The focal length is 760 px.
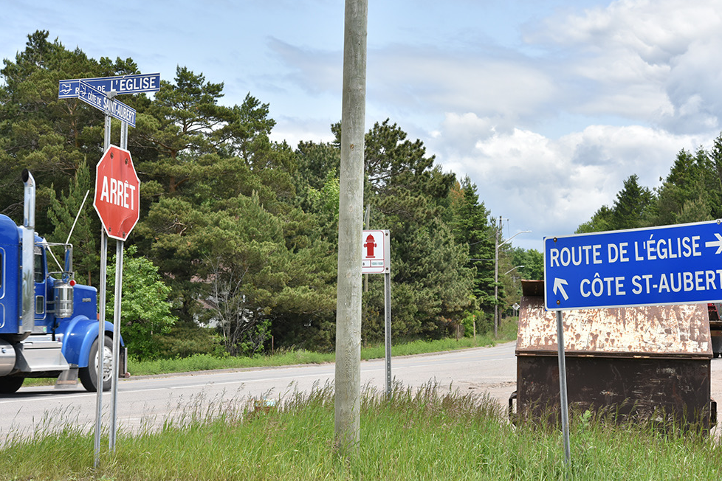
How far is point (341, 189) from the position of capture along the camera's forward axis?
261 inches

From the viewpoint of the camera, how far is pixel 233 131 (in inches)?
1365

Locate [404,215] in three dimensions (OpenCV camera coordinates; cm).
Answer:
(268, -151, 4641)

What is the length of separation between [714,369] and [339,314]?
18935mm

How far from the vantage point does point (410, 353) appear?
1489 inches

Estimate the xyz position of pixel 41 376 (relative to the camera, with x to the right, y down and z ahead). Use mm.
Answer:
(-6129, 2612, 14736)

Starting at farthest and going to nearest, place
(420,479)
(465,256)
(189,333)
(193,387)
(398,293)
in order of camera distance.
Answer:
(465,256), (398,293), (189,333), (193,387), (420,479)

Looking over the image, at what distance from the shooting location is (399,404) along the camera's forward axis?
8388mm

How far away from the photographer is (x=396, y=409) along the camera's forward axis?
818 cm

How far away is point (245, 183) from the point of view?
33.8m

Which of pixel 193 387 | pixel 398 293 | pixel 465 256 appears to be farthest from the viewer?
pixel 465 256

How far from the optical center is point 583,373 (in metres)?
7.44

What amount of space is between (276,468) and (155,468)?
930 millimetres

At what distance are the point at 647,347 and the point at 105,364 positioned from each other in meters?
11.4

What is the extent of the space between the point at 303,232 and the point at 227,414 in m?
32.6

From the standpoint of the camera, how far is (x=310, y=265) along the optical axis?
118ft

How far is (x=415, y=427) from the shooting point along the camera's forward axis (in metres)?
7.12

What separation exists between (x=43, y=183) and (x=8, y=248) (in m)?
20.8

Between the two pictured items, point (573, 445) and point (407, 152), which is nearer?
point (573, 445)

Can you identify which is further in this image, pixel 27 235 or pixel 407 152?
pixel 407 152

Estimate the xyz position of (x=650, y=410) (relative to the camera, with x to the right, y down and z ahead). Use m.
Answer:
(2.70, 1.59, 7.15)

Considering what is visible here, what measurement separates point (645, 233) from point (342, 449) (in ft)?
9.56
